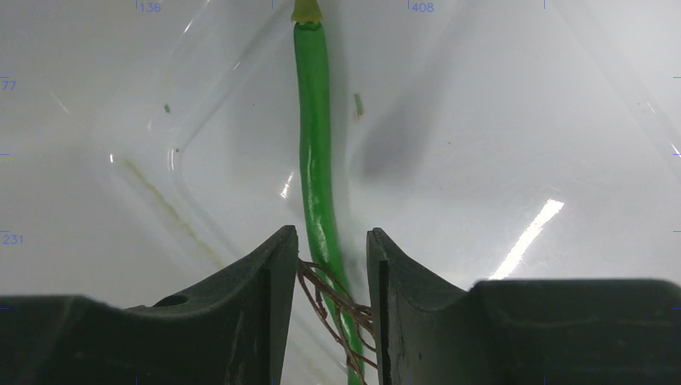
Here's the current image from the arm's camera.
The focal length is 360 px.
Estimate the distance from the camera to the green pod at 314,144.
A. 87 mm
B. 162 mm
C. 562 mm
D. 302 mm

B

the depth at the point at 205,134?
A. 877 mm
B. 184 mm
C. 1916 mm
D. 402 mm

B

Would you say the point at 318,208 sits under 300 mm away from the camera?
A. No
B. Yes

B

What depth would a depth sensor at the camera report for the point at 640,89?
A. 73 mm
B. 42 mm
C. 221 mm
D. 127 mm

D

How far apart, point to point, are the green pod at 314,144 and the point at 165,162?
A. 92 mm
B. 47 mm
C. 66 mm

A

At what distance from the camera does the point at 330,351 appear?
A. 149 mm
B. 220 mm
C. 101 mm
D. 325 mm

B

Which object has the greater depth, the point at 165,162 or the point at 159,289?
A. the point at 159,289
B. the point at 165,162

A

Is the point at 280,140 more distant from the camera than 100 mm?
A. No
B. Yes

B

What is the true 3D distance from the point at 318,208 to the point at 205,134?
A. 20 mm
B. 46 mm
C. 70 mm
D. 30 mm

C

